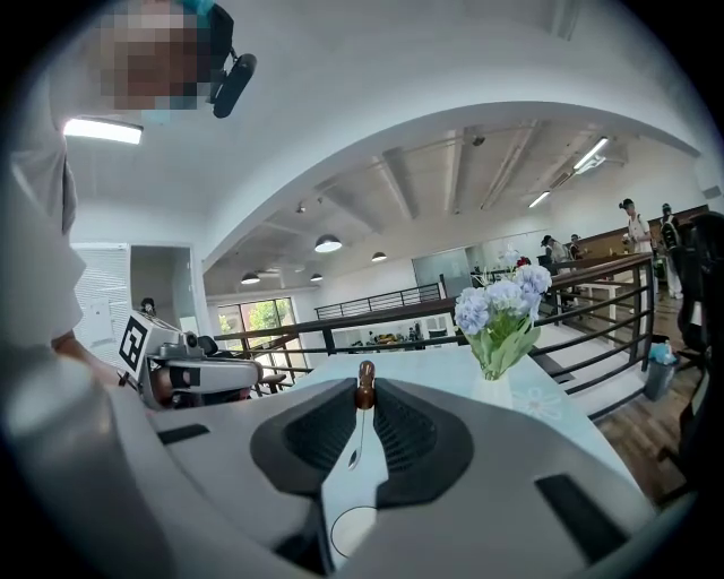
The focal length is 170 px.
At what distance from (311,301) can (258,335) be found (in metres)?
5.49

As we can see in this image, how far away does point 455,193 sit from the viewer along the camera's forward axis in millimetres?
4199

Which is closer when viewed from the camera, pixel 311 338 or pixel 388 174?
pixel 388 174

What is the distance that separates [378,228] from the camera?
17.574ft

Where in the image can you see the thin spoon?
(353, 459)

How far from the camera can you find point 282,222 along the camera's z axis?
148.51 inches

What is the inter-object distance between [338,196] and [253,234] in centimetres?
235.0

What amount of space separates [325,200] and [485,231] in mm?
5204

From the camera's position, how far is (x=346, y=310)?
22.082ft

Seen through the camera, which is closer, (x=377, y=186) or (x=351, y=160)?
(x=351, y=160)

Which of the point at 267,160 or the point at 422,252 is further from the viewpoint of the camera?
the point at 422,252

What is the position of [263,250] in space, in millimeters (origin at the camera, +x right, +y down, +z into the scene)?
(-3134, -1269, 4758)

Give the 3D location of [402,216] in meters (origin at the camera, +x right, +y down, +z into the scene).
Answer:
(1.227, -2.443, 5.232)

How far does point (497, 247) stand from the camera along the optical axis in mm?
4934

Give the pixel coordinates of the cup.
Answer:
(352, 529)

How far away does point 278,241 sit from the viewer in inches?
178.44

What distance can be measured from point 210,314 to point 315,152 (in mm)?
5486

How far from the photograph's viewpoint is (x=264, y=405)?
5.9 centimetres

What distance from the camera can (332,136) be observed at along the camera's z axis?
1.05 meters
